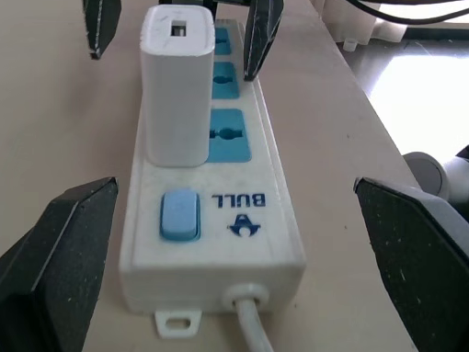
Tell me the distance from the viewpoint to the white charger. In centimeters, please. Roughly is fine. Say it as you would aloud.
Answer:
eleven centimetres
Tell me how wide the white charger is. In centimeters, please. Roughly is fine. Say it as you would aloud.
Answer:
two centimetres
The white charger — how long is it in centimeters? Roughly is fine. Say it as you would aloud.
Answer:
six centimetres
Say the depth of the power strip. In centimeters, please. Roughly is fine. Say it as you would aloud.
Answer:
twelve centimetres
